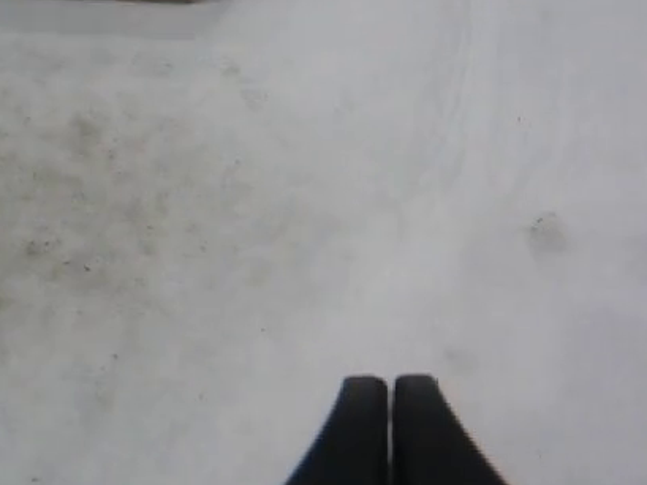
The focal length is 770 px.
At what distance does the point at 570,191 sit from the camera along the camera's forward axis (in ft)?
0.98

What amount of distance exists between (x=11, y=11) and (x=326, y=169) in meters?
0.20

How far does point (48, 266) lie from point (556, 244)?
0.19 meters

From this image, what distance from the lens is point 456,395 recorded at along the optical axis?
0.845 feet

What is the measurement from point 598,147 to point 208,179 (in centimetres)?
16.2

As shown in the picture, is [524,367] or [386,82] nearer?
[524,367]

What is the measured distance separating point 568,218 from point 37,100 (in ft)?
0.80

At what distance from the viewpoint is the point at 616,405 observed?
0.25 m

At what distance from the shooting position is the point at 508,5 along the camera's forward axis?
1.223 ft

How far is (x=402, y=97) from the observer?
13.52 inches

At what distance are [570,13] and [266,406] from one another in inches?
9.28

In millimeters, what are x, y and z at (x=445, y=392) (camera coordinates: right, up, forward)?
(41, -50, 259)

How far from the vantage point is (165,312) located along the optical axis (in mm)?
293

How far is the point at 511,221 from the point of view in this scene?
295 mm

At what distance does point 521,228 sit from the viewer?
293 millimetres

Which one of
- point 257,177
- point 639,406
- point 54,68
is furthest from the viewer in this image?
point 54,68

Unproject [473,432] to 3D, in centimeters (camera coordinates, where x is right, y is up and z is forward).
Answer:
(4.8, -6.1, 25.0)

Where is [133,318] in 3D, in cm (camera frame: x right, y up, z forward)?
(-6.9, -2.7, 29.3)

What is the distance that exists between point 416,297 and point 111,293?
0.11m

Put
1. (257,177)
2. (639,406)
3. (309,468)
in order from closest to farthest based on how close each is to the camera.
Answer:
(309,468), (639,406), (257,177)

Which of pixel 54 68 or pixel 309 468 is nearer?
pixel 309 468

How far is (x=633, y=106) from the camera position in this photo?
323mm
